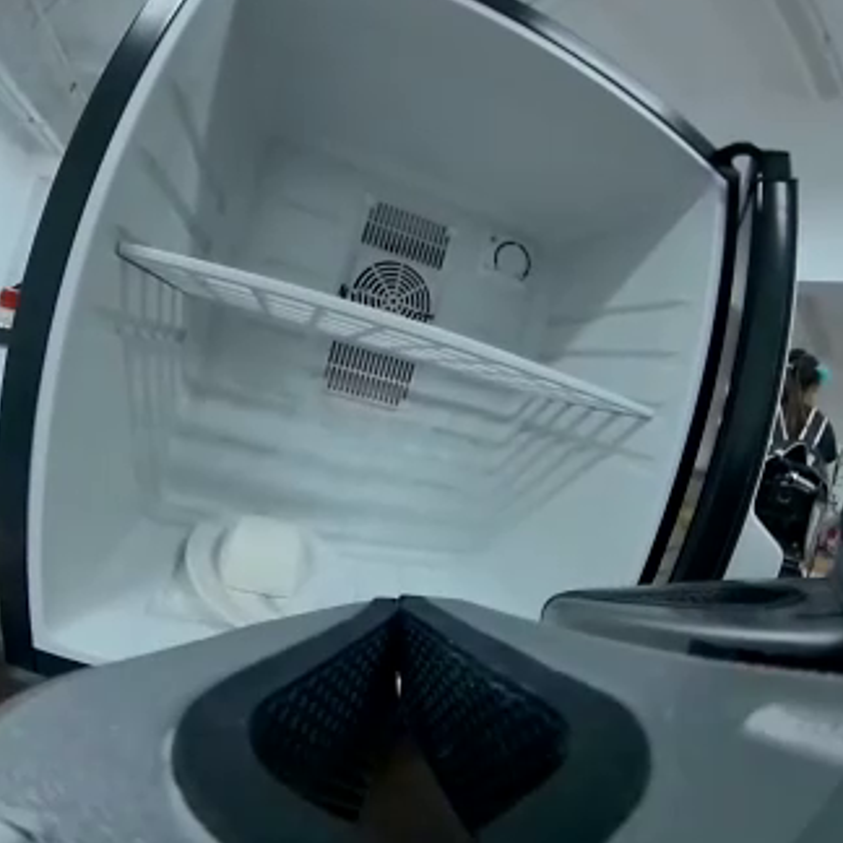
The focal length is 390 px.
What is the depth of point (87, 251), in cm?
13.8
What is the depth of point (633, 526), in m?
0.265
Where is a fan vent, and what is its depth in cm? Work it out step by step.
Position in the image: (401, 232)
Edges: (369, 221), (445, 248)
Apparent size = √((445 − 369)² + (248 − 221)²) = 81 px
Real size ≈ 8.3 cm
Depth = focal length × real size / apparent size = 390 × 8.3 / 81 = 40.0 cm
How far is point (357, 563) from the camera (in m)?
0.358
